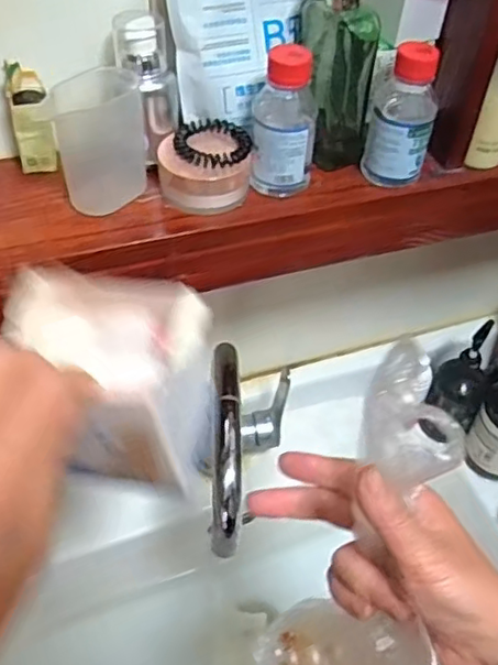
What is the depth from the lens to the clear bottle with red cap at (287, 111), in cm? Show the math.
Edges: (283, 44), (283, 197)
Real size parallel to the image plane ≈ 10.5 cm
Size in the image = 197 - 44 = 153 px
Focal length ≈ 670 px
Depth = focal length * real size / size in the image = 670 * 10.5 / 153 = 46.0 cm
